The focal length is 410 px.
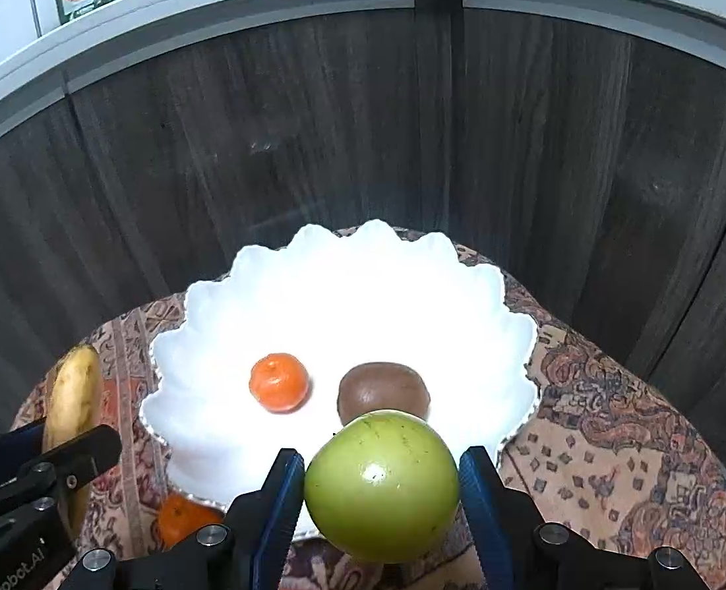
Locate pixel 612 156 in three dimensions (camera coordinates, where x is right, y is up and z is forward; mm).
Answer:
(219, 132, 300)

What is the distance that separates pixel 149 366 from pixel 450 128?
0.477 meters

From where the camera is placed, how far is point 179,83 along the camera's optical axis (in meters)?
0.359

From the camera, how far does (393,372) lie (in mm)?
267

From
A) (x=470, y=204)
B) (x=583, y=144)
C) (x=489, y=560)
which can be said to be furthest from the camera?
(x=470, y=204)

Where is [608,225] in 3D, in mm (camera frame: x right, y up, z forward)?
(231, 74, 334)

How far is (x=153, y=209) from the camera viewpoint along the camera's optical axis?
427 mm

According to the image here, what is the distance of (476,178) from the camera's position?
51.7cm

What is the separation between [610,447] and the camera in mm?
250

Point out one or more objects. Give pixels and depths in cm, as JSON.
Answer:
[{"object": "patterned cloth", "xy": [625, 476], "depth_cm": 22.9}, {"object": "small mandarin", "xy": [278, 382], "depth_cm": 29.1}, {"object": "brown kiwi", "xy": [383, 390], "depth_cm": 25.9}, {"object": "green apple", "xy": [381, 486], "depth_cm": 9.7}]

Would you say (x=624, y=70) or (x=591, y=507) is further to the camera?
(x=624, y=70)

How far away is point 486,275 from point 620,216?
0.492 ft

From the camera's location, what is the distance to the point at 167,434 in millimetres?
243

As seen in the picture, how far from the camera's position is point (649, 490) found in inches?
8.54

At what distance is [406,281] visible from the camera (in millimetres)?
362

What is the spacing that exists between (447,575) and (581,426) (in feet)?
0.504

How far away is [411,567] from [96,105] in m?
0.501

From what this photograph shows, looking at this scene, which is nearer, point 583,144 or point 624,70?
point 624,70
